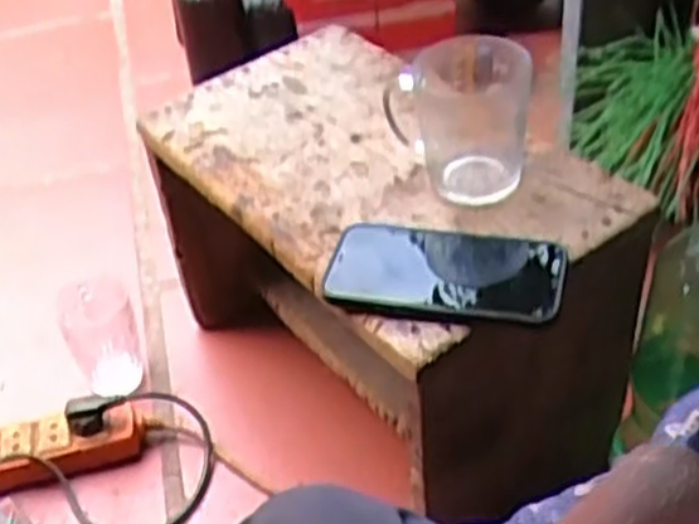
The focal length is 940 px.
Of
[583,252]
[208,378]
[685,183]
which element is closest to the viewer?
[583,252]

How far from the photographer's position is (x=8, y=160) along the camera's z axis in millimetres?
1212

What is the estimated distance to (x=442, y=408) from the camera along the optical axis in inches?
26.32

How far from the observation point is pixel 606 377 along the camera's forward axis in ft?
2.527

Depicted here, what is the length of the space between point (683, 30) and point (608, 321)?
35.0 centimetres

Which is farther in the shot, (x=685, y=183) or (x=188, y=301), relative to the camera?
(x=188, y=301)

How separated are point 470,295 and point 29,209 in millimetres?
664

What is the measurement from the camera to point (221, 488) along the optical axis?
0.866 meters

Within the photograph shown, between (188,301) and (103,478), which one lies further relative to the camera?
(188,301)

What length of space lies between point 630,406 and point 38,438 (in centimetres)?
54.6

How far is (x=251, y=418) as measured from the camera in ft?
3.136

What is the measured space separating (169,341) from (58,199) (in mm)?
298

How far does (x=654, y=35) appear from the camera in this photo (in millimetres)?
897

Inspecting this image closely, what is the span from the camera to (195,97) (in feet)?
2.680

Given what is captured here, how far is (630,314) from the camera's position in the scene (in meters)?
0.743

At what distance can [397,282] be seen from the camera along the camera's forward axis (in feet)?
2.364

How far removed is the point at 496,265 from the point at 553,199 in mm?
72

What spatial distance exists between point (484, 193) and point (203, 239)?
0.299 m

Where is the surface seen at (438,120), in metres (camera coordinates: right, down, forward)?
(0.069, -0.109, 0.728)

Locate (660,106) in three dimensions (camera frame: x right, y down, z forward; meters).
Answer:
(0.289, -0.144, 0.888)

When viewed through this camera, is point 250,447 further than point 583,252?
Yes

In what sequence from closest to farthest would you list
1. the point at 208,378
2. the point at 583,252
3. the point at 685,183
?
1. the point at 583,252
2. the point at 685,183
3. the point at 208,378

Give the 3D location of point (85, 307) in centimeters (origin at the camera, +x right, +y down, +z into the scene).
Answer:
(-26.7, 4.6, 93.4)
